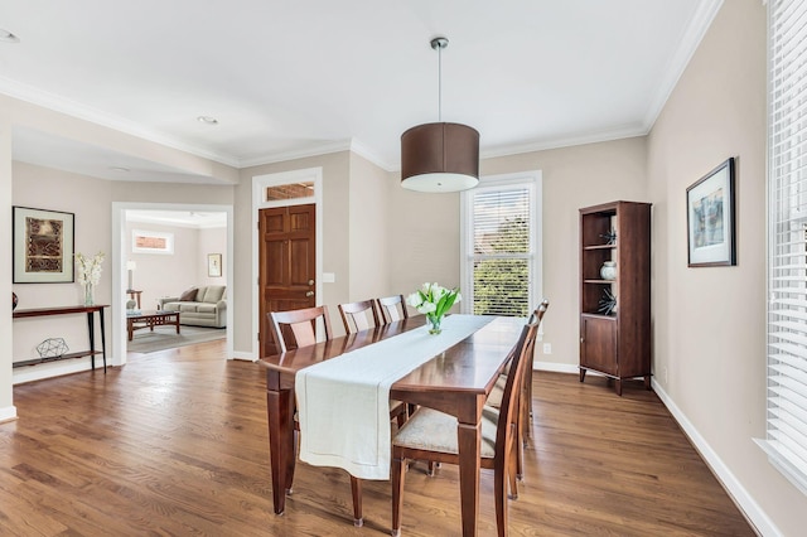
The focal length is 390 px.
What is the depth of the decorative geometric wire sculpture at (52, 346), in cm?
437.9
